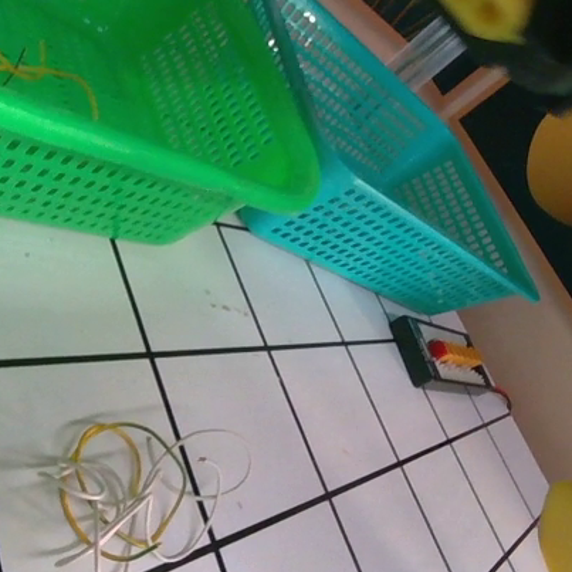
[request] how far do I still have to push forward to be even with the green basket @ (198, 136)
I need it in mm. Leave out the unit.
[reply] 314
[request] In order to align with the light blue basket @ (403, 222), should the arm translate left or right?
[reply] right
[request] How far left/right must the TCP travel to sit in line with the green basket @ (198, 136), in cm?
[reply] left by 4.1
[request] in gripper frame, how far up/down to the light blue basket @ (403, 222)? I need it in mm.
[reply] down by 57
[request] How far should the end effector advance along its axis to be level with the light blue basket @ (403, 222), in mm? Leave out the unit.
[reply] 328
